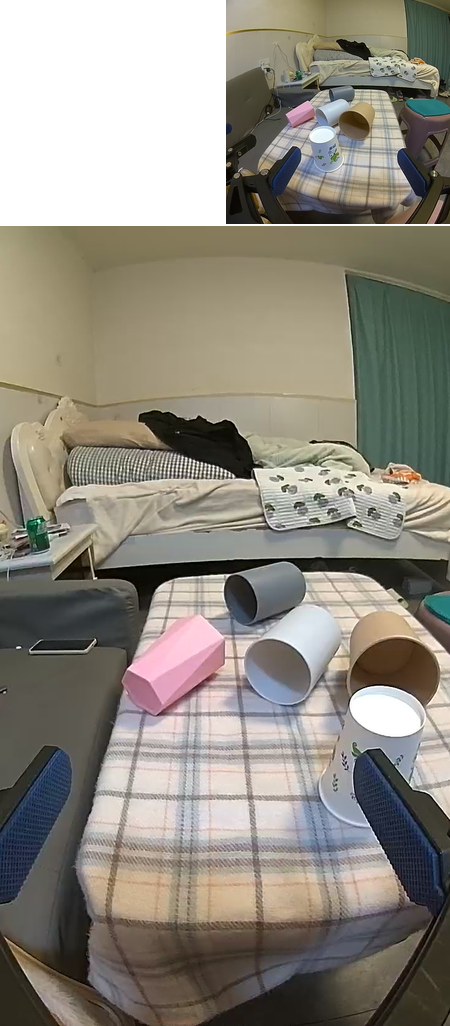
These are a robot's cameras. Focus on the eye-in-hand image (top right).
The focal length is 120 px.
**If you measured straight from the white cup at pixel (331, 112) to the plaid-covered table at pixel (368, 168) with a ruler, what would you get?
A. 113 mm
B. 68 mm
C. 188 mm**
C

**Now determine: the grey cup at pixel (341, 93) or the white cup at pixel (331, 112), which is farther from the camera?
A. the grey cup
B. the white cup**
A

**What is the true 3D distance from the bed at pixel (368, 71) to pixel (254, 75)?
A. 942 mm
B. 1349 mm
C. 2771 mm
D. 1934 mm**
B

**How far into the scene is the pink faceted cup at pixel (300, 113), counting from the camera?
A. 212 mm
B. 382 mm**
B

**3000 mm: is the bed at pixel (368, 71) farther than that from the camera?
A. No
B. Yes**
A

**Distance of the brown cup at pixel (356, 121) from the lens?
A. 554 mm
B. 1277 mm
C. 365 mm
D. 841 mm**
C

**So how far away from us is the teal cushion at pixel (426, 112) in this picture?
A. 449 mm
B. 262 mm**
A

